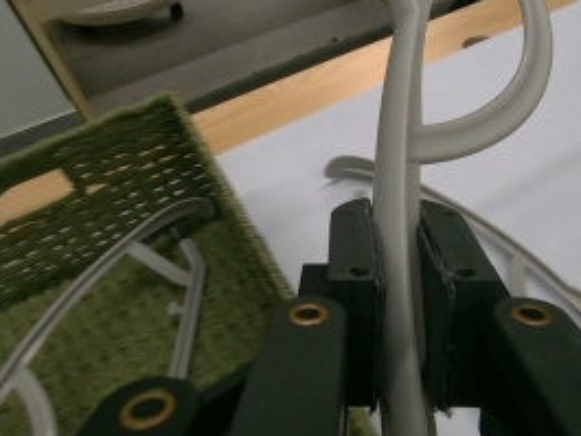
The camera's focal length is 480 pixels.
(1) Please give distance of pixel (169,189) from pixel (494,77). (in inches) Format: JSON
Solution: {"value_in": 13.7}
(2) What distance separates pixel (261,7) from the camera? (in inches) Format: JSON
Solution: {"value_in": 71.9}
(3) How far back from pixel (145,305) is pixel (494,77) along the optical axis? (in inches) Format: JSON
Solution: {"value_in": 4.8}
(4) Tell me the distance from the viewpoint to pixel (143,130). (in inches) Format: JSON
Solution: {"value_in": 13.1}
